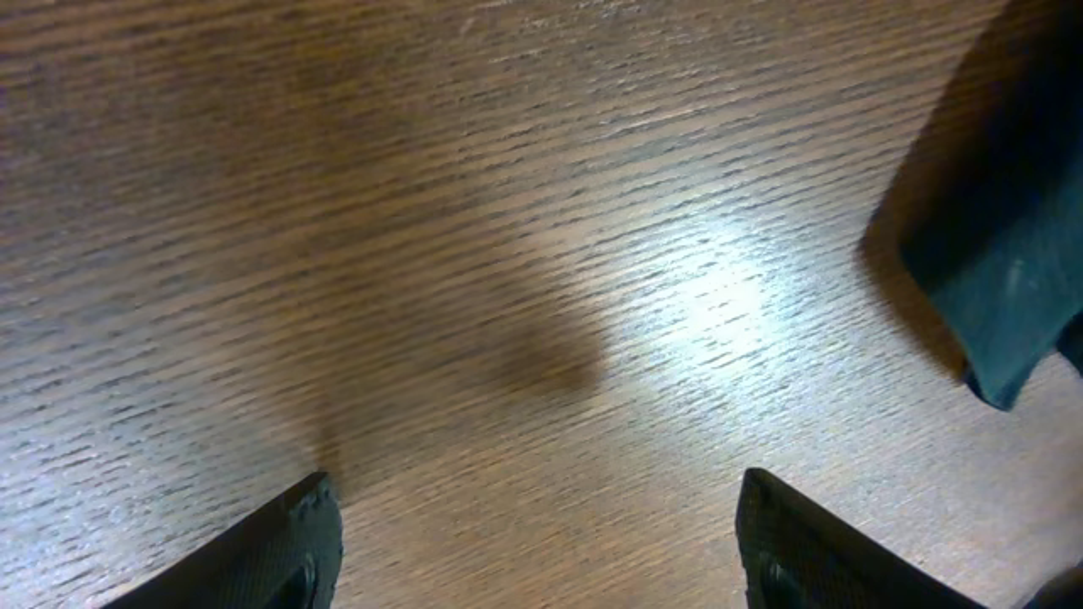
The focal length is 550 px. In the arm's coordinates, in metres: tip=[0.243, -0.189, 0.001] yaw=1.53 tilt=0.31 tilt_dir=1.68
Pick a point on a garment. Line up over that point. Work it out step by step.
Garment: pixel (994, 252)
Where the gripper would land: (515, 449)
Gap right in the image ≈ 0.102 m
Gap up in the image ≈ 0.034 m
Image right, in the arm's axes = (cos(yaw), sin(yaw)) = (cos(1.53), sin(1.53)) = (0.041, 0.999)
Image up, in the arm's axes = (-sin(yaw), cos(yaw)) = (-0.999, 0.041)
Move = gap right * image right + gap up * image up = 0.102 * (0.041, 0.999) + 0.034 * (-0.999, 0.041) = (-0.030, 0.103) m
Target = tip + move = (0.243, -0.189) + (-0.030, 0.103) = (0.213, -0.086) m
Length of the move = sqrt((-0.030)^2 + 0.103^2) = 0.107 m
Already lined up (within 0.02 m)? 0.107 >= 0.02, so no
